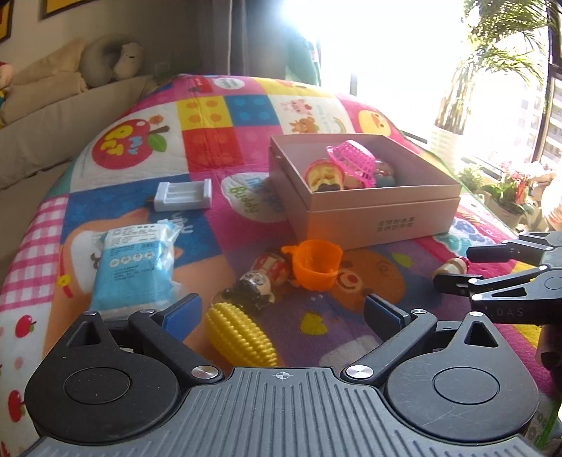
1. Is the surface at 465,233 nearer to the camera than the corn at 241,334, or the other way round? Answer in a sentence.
The nearer to the camera, of the corn at 241,334 and the surface at 465,233, is the corn at 241,334.
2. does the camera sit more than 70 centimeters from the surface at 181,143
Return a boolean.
False
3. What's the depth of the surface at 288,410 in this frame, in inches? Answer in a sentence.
Along the camera's viewing axis, the surface at 288,410 is 1.9 inches out.
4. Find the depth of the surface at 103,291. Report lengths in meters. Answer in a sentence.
The z-distance from the camera to the surface at 103,291 is 0.164 meters.
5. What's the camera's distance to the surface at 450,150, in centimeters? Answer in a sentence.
Along the camera's viewing axis, the surface at 450,150 is 143.8 centimeters out.
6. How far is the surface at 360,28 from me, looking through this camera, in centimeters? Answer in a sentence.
The surface at 360,28 sits 210.2 centimeters from the camera.
